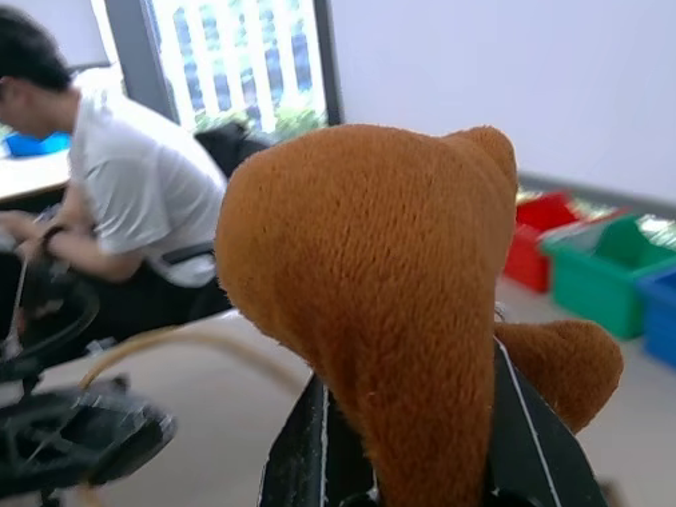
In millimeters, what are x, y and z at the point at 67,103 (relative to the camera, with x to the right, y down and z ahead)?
(-551, -306, 1086)

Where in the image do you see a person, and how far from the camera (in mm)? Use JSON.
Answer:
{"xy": [128, 186], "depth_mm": 1070}

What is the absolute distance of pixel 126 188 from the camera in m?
1.070

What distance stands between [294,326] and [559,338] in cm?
6.2

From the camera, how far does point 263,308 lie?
0.236 ft

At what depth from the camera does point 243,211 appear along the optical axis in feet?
0.242

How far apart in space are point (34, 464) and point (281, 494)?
0.419 feet

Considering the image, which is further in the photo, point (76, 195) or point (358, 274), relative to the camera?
point (76, 195)

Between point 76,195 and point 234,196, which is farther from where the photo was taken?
point 76,195

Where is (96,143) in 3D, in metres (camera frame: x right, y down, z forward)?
(-0.474, -0.216, 1.046)

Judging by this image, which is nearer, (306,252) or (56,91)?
(306,252)

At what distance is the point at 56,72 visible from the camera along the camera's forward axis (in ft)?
3.488

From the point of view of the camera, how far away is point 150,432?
14.5 centimetres

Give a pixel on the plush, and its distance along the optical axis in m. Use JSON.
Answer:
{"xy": [370, 291], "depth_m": 0.061}

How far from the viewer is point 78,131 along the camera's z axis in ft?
3.485

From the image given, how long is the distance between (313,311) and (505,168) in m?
0.054

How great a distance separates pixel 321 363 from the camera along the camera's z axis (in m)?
0.066

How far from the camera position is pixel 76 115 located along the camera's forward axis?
3.593 feet
